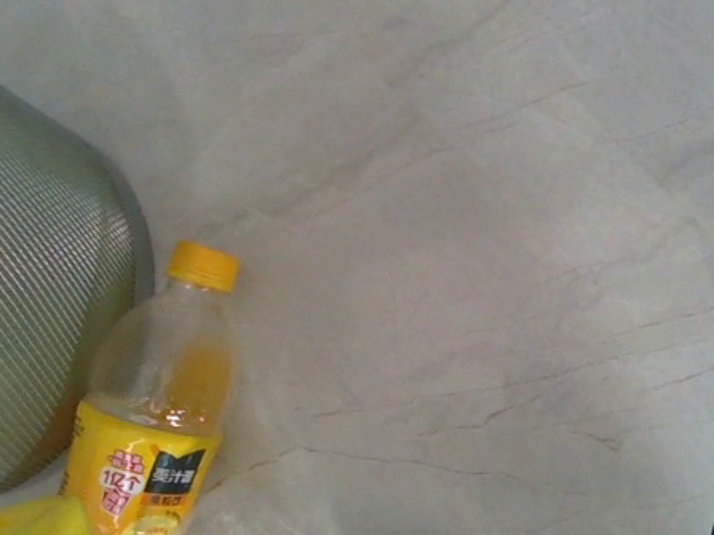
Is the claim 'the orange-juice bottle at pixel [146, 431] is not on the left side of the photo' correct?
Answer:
no
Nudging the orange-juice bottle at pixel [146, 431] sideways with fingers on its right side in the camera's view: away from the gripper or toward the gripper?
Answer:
away from the gripper
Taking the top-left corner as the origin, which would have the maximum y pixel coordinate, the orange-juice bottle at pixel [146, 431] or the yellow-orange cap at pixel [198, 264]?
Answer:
the orange-juice bottle
